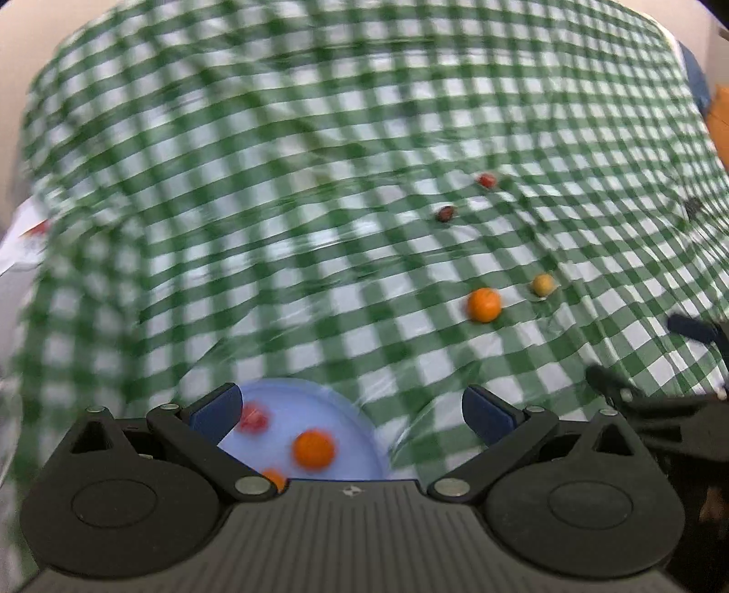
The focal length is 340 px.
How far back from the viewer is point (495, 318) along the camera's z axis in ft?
1.166

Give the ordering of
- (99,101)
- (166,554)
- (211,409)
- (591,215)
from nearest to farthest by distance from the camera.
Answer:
(166,554)
(211,409)
(99,101)
(591,215)

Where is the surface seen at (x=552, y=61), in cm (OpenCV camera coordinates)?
(40.3, -49.0, 46.3)

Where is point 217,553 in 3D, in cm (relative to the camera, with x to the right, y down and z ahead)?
(-2.1, 3.9, 3.9)

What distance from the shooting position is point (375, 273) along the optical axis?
0.414 m

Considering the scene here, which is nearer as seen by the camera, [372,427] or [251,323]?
[372,427]

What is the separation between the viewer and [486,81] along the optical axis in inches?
18.93

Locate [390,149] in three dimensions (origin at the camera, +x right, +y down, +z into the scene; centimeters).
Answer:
(5.8, -24.2, 49.2)

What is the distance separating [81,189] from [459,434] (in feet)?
2.021

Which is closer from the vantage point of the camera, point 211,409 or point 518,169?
point 211,409

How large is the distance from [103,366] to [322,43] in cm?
52.8

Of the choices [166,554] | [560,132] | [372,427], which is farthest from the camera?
[560,132]

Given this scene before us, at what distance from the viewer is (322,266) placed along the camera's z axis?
1.398 ft

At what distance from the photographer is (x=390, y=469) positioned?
26.8cm

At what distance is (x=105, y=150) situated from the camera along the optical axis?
374 millimetres

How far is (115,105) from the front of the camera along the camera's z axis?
345mm

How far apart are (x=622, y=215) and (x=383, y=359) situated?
0.517 m

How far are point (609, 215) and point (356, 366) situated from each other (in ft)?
1.673

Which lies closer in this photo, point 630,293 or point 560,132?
point 630,293

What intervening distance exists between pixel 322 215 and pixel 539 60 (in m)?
0.541

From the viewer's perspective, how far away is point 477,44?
44.3 centimetres

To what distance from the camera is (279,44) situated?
387 mm

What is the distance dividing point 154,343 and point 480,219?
47.4cm
